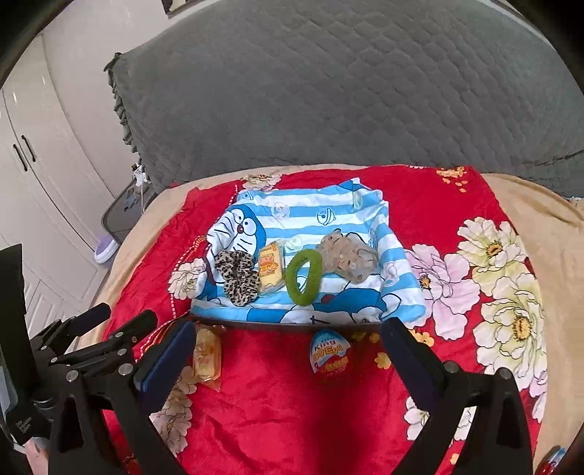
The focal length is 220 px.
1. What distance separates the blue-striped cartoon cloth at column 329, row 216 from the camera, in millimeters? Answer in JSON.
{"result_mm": 416}
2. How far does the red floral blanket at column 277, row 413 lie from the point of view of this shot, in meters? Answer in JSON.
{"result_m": 0.233}
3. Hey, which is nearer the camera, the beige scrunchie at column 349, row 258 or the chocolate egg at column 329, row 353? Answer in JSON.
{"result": "chocolate egg"}
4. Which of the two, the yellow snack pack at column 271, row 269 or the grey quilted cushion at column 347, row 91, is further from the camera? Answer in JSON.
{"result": "grey quilted cushion"}
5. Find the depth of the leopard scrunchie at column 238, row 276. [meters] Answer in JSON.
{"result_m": 0.358}
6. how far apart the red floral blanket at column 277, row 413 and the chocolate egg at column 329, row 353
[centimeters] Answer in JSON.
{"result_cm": 10.7}
